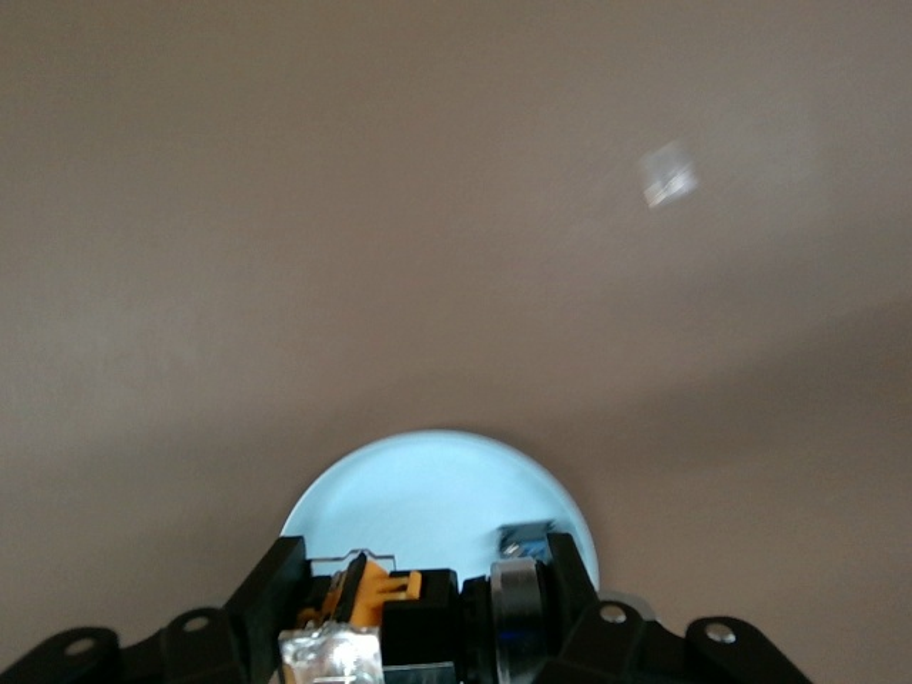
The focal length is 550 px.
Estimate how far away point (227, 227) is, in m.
0.311
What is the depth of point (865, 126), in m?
0.315
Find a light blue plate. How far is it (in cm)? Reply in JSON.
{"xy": [422, 498], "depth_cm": 32.1}
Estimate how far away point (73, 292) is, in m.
0.311
